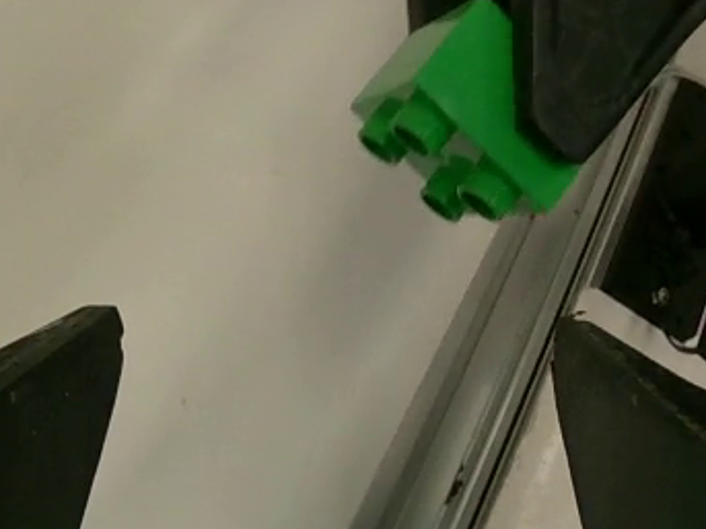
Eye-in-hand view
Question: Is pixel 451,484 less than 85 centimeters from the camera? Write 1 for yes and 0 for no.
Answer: 1

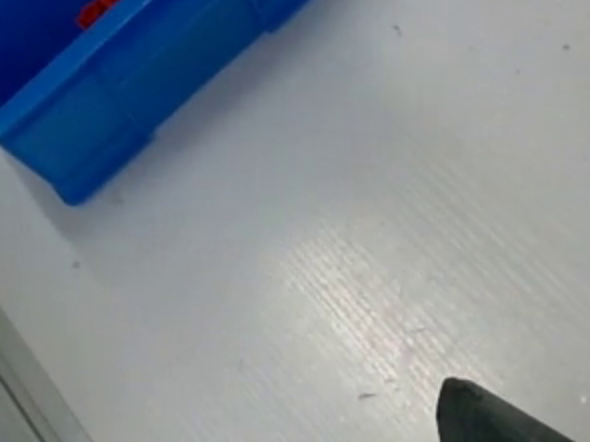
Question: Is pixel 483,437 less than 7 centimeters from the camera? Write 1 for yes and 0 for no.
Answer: 0

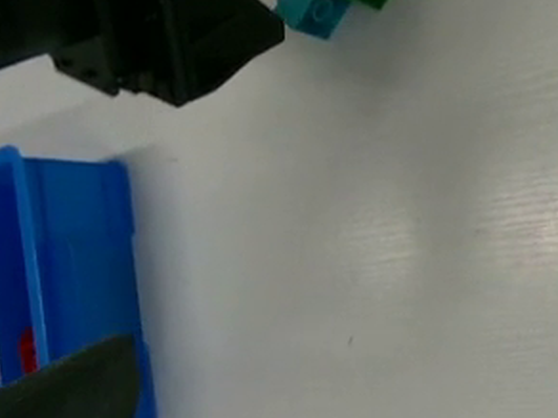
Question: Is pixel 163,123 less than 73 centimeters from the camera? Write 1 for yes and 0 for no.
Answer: 1

